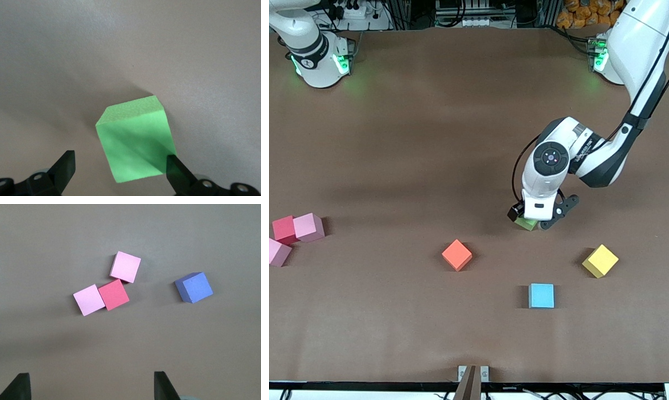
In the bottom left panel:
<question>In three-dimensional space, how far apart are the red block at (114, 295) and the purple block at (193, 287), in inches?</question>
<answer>Just about 7.8 in.</answer>
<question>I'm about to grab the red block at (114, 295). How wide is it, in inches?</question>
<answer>Probably around 2.3 in.</answer>
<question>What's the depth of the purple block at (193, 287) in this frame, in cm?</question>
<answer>The depth is 51.8 cm.</answer>
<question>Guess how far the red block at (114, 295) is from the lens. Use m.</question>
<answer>Somewhere near 0.514 m.</answer>
